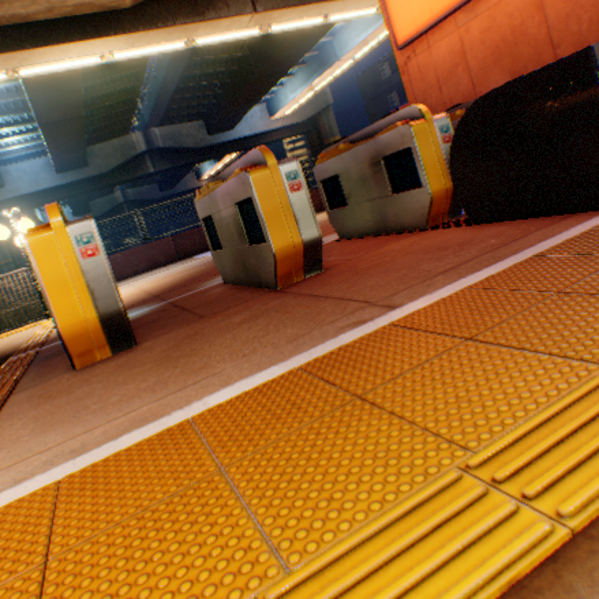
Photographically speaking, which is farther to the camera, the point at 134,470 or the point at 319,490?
the point at 134,470

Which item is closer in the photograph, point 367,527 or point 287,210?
point 367,527

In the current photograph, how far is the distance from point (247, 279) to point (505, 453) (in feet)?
11.8

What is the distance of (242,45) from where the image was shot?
21.3m

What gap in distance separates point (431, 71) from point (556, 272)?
835cm

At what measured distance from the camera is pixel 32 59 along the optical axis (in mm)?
9704

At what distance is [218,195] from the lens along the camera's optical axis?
4293mm

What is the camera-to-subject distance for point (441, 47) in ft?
27.9

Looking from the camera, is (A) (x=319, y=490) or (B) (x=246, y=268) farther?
(B) (x=246, y=268)

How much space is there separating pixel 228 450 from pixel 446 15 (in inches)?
361

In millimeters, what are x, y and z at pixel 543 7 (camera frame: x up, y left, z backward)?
(4554, -3740, -6810)

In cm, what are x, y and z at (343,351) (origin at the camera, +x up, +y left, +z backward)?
(-21, -17, -193)

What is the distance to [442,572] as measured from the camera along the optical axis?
820 millimetres

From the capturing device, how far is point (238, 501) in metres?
1.14

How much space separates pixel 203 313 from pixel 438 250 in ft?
6.53

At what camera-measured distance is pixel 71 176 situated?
2756cm

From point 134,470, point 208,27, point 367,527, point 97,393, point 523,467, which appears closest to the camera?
point 367,527

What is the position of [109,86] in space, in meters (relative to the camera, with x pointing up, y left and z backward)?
(10.93, 9.74, -20.34)

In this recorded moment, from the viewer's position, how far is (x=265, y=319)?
2.91 m

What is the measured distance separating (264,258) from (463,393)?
8.86 ft

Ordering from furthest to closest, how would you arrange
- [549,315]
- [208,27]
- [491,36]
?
[208,27], [491,36], [549,315]

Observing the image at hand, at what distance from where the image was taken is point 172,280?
26.6 ft

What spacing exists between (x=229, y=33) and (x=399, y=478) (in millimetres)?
14245
